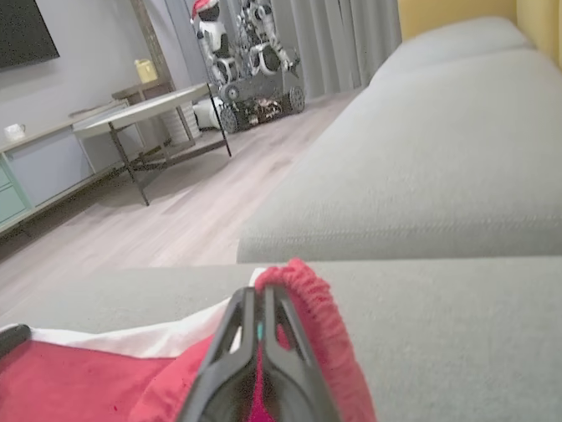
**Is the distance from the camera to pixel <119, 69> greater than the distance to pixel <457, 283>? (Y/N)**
Y

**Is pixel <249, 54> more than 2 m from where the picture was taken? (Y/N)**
Y

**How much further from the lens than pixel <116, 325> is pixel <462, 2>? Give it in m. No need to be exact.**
About 2.0 m

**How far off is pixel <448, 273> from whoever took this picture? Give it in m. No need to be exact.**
About 0.4 m

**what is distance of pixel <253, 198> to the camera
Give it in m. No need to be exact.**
About 1.8 m

